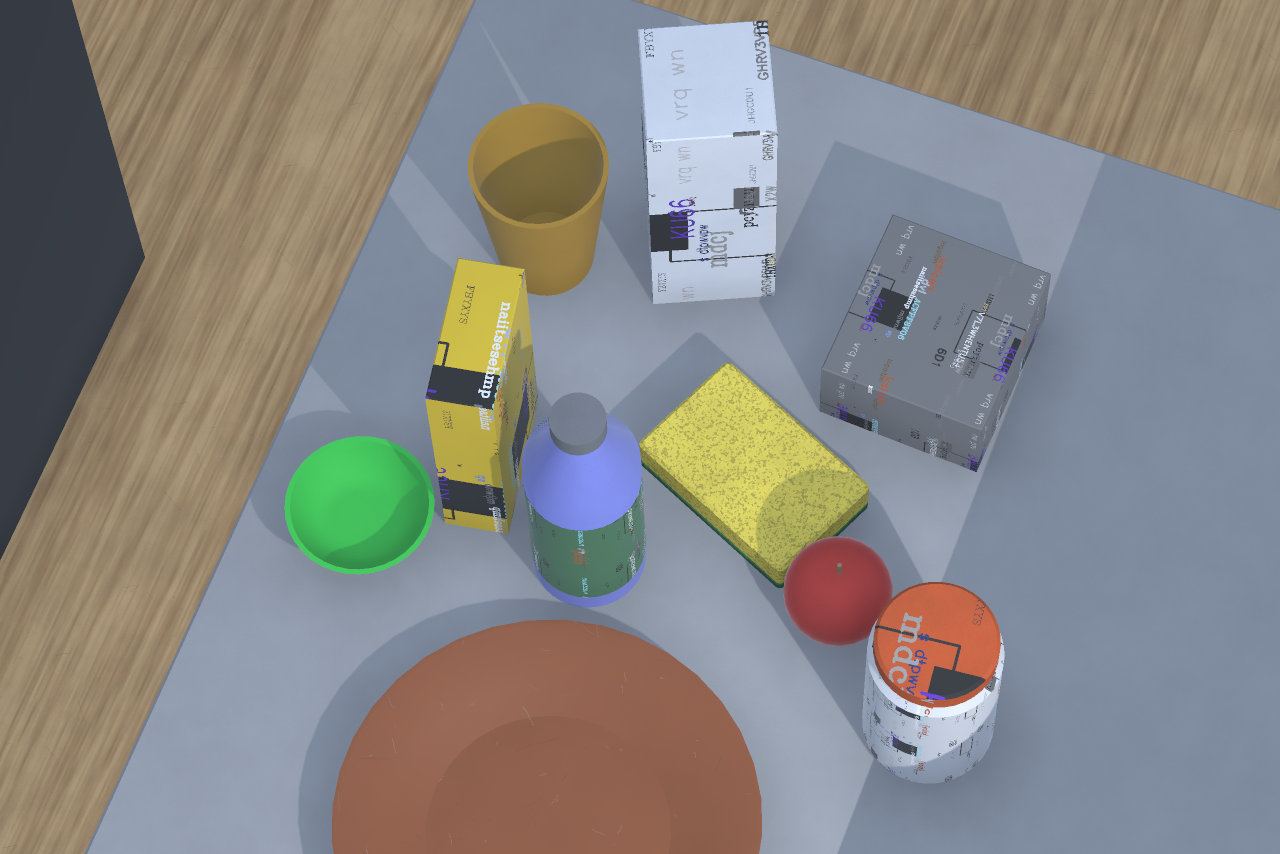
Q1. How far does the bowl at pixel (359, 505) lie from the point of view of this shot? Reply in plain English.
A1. Close to 2.41 m.

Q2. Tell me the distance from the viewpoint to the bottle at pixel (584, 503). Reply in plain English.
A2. About 2.26 m from the camera.

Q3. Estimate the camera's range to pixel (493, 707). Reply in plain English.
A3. I'd estimate 2.36 m.

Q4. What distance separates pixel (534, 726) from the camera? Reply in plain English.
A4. That's 2.35 m.

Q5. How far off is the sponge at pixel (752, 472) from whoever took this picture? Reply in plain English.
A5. That's 2.39 m.

